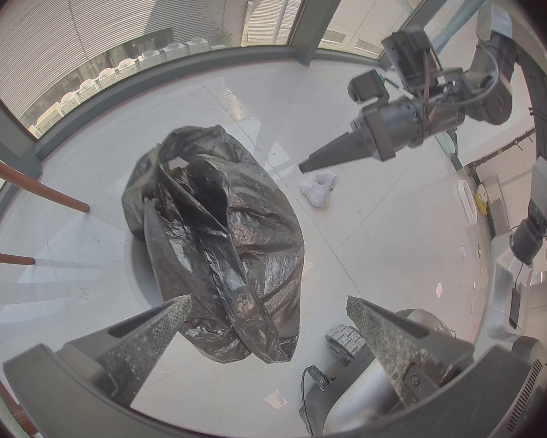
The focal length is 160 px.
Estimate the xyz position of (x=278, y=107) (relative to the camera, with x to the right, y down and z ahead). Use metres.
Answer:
(0.023, -0.447, 0.585)

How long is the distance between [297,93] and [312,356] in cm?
101.9

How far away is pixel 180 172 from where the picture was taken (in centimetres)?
18.1

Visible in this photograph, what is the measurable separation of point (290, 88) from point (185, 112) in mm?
489

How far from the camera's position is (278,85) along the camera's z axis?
62.8 centimetres

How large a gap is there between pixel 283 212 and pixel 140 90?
2.511 feet

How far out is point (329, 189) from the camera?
1.536 ft

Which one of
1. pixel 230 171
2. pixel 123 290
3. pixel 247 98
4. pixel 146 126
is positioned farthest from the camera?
pixel 247 98

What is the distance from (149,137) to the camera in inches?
16.09

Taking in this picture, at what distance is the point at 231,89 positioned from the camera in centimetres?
54.6

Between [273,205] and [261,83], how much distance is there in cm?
71.2

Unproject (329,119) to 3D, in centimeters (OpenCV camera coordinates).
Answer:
(25.7, -44.4, 65.7)

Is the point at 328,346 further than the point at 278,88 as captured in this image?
No

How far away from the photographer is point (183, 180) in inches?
7.04

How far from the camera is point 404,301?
21.40 inches

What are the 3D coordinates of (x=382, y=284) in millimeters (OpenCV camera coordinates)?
(407, 242, 525)

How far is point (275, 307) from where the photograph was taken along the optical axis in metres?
0.172

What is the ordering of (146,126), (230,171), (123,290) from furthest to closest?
(146,126) > (123,290) > (230,171)

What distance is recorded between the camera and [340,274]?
48.6cm

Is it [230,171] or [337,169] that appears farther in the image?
[337,169]

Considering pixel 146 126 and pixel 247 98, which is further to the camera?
pixel 247 98

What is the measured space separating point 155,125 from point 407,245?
109.3 cm

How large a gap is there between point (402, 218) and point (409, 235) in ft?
0.288
